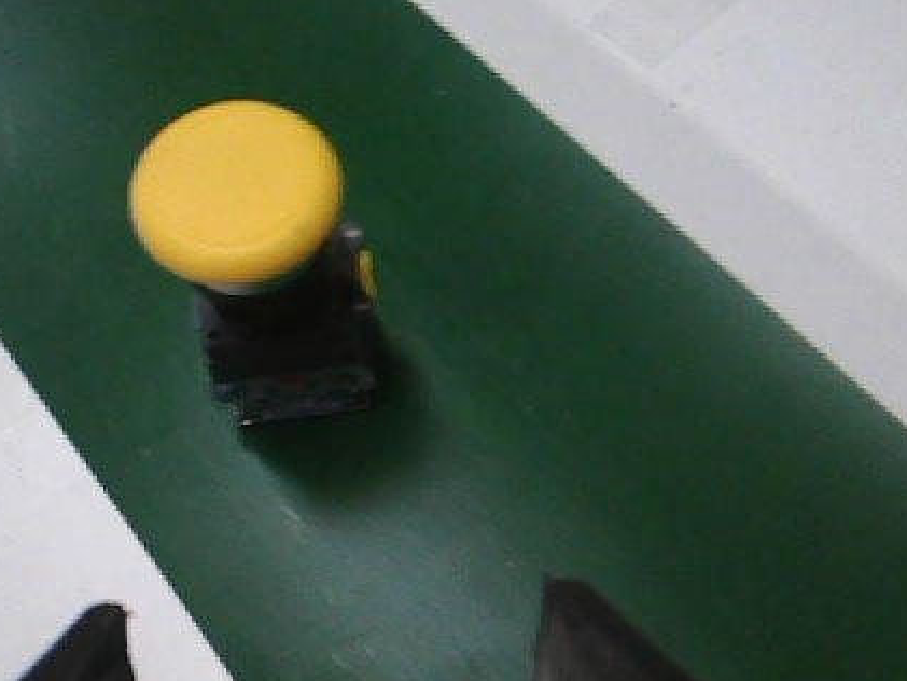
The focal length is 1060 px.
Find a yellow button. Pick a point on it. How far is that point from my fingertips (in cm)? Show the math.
Where the fingertips would meet: pixel (352, 676), depth ≈ 11.7 cm
Yellow button: pixel (238, 184), depth ≈ 19.1 cm
Ahead = object depth − fingertip depth = 19.1 − 11.7 = 7.4 cm
Right of the fingertips ≈ -1.9 cm
Down from the fingertips ≈ -6.8 cm
Total distance = √(ahead² + right² + down²) = √(7.4² + (-1.9)² + (-6.8)²) = 10.2 cm
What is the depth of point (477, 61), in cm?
28.3
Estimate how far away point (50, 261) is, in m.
0.273
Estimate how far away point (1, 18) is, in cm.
31.2
